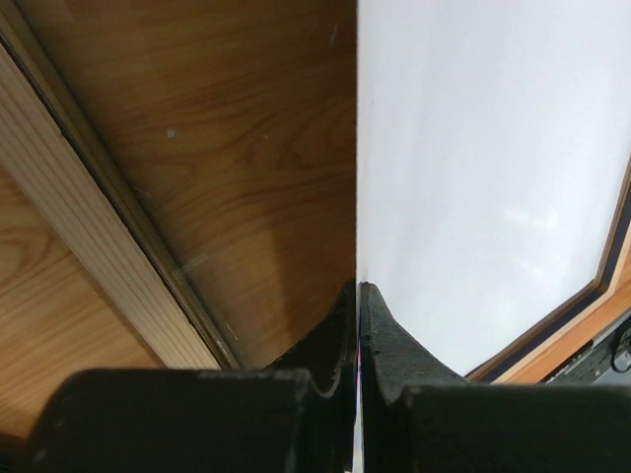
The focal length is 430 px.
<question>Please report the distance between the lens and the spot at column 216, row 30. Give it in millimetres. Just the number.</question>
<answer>132</answer>
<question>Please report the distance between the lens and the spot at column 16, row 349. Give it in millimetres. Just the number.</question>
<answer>152</answer>
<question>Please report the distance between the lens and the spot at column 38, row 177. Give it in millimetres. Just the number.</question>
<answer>115</answer>
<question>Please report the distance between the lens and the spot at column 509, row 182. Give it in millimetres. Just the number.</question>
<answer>231</answer>
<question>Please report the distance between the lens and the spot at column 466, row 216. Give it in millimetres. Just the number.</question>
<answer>227</answer>
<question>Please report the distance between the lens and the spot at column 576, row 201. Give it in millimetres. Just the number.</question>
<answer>277</answer>
